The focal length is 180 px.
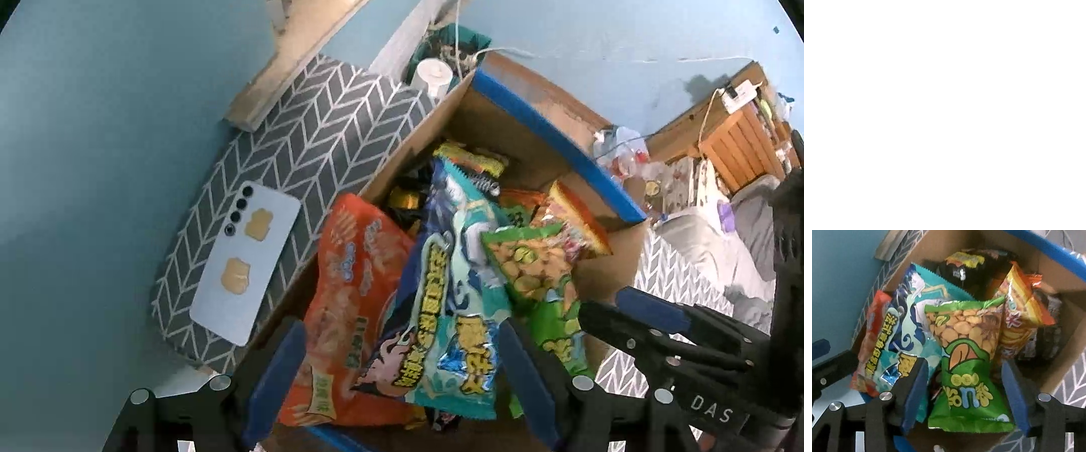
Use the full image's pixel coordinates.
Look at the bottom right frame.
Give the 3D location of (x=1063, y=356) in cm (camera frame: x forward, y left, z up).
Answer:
(16.7, -12.5, -2.1)

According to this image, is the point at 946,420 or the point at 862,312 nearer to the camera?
the point at 946,420

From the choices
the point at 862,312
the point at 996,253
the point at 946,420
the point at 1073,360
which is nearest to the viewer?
the point at 1073,360

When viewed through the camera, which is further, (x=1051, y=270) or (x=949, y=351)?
(x=1051, y=270)

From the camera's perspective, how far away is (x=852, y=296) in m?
0.373

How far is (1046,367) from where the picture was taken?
0.202m

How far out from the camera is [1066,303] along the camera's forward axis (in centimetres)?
21.1

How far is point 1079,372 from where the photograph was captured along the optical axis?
0.201 meters

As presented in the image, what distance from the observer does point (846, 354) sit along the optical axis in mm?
124

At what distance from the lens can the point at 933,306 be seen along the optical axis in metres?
0.174

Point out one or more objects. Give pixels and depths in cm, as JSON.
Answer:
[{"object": "orange-yellow bag", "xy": [1018, 311], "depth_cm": 14.8}, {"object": "teal anime bag", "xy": [908, 320], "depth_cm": 18.8}, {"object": "orange bag", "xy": [871, 334], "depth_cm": 21.6}, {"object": "green pea-snack bag", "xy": [969, 360], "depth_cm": 14.5}]

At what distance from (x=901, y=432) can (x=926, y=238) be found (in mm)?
223

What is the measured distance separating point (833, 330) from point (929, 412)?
0.344 metres

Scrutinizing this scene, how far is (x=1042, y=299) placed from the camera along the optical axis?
0.615 ft

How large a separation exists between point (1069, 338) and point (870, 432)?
238 millimetres

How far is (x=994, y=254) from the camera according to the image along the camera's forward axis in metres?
0.212

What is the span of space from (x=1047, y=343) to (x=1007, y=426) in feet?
0.385

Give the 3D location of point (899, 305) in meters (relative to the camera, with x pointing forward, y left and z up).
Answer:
(0.187, 0.054, 0.037)
